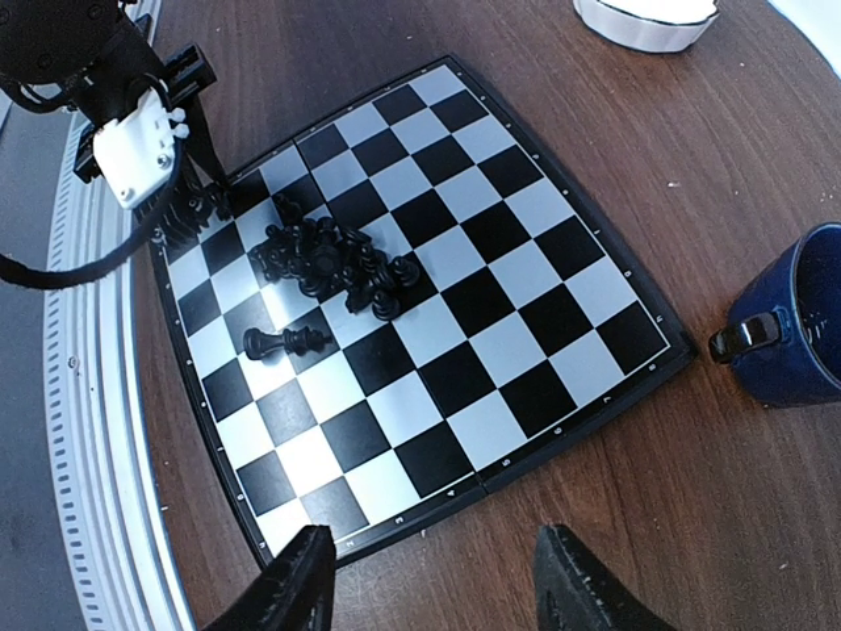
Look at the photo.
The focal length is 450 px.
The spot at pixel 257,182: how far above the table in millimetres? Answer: It's 16 millimetres up.
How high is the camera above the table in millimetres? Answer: The camera is at 254 millimetres.
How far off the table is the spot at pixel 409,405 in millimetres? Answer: It's 16 millimetres up.
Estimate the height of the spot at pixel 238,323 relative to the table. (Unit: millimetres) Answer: It's 16 millimetres up.
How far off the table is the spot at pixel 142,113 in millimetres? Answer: It's 125 millimetres up.
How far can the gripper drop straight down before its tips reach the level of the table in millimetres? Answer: The drop is 151 millimetres.
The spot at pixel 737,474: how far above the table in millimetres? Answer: Its height is 0 millimetres.
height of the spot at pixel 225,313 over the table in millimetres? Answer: It's 16 millimetres up.
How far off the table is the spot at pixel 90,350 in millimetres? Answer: It's 0 millimetres up.
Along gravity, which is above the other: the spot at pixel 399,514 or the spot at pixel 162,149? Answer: It's the spot at pixel 162,149.
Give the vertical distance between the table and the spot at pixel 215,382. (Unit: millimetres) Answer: Its height is 16 millimetres.
